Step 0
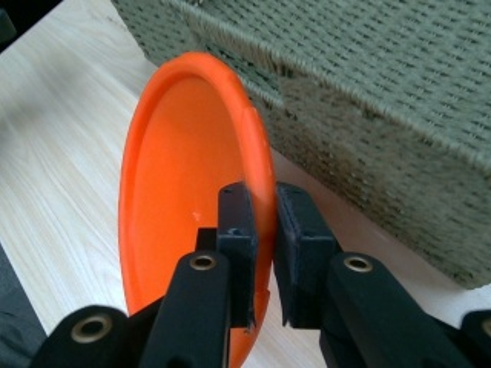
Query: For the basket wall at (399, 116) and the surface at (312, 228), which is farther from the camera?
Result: the basket wall at (399, 116)
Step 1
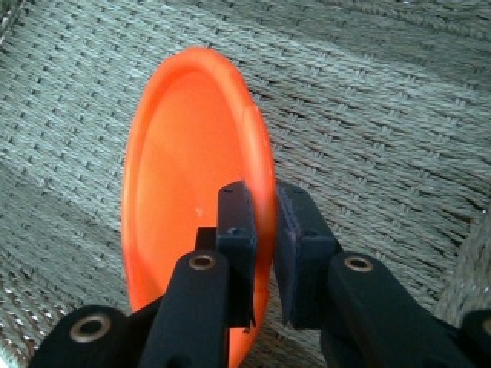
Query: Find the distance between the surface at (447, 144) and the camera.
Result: 181 millimetres
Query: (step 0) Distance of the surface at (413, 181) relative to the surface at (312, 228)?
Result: 121 millimetres
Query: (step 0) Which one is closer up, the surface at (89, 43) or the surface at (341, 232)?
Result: the surface at (341, 232)
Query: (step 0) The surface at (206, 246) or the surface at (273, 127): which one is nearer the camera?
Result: the surface at (206, 246)
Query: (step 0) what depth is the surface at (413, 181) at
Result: 174 millimetres
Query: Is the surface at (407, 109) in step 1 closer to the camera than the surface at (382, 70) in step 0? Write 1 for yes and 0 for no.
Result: 1
